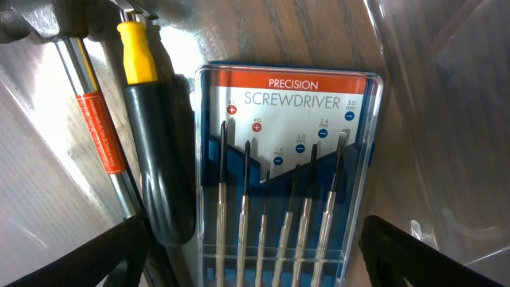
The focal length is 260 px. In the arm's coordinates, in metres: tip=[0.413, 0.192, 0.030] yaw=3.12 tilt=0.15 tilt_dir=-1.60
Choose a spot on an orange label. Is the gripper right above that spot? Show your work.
Orange label: pixel (100, 136)
Where the gripper would land: (252, 198)
Error right in the image ≈ -0.065 m
Error up in the image ≈ 0.033 m
Image right, in the arm's axes = (cos(yaw), sin(yaw)) = (cos(3.12), sin(3.12)) = (-1.000, 0.022)
Image up, in the arm's axes = (-sin(yaw), cos(yaw)) = (-0.022, -1.000)
Move = error right · image right + error up · image up = -0.065 · (-1.000, 0.022) + 0.033 · (-0.022, -1.000) = (0.064, -0.034) m
Target = tip + move = (0.413, 0.192) + (0.064, -0.034) = (0.477, 0.158) m
Distance to move = √(0.064² + (-0.034)²) = 0.072 m
Lined up (within 0.02 m)? 0.072 ≥ 0.02, so no
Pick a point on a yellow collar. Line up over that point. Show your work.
Yellow collar: pixel (139, 57)
Where the gripper would land: (252, 198)
Error right in the image ≈ -0.046 m
Error up in the image ≈ 0.064 m
Image right, in the arm's axes = (cos(yaw), sin(yaw)) = (cos(3.12), sin(3.12)) = (-1.000, 0.022)
Image up, in the arm's axes = (-sin(yaw), cos(yaw)) = (-0.022, -1.000)
Move = error right · image right + error up · image up = -0.046 · (-1.000, 0.022) + 0.064 · (-0.022, -1.000) = (0.045, -0.065) m
Target = tip + move = (0.413, 0.192) + (0.045, -0.065) = (0.458, 0.127) m
Distance to move = √(0.045² + (-0.065)²) = 0.079 m
Lined up already (within 0.02 m)? 0.079 ≥ 0.02, so no
